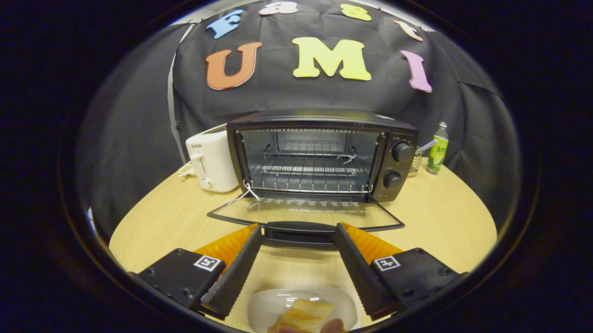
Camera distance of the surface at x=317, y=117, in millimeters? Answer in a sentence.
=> Measured from the camera, the surface at x=317, y=117 is 214 mm away.
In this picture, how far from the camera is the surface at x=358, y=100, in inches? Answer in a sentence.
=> From where the picture was taken, the surface at x=358, y=100 is about 22.0 in away.
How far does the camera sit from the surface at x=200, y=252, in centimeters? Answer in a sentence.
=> The surface at x=200, y=252 appears at a camera distance of 7.1 cm.
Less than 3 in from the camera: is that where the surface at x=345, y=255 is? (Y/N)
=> N
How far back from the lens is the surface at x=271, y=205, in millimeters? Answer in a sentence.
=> The distance between the lens and the surface at x=271, y=205 is 295 mm.
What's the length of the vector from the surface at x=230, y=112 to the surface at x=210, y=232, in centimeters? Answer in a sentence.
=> The segment joining the surface at x=230, y=112 and the surface at x=210, y=232 has a length of 59.8 cm.
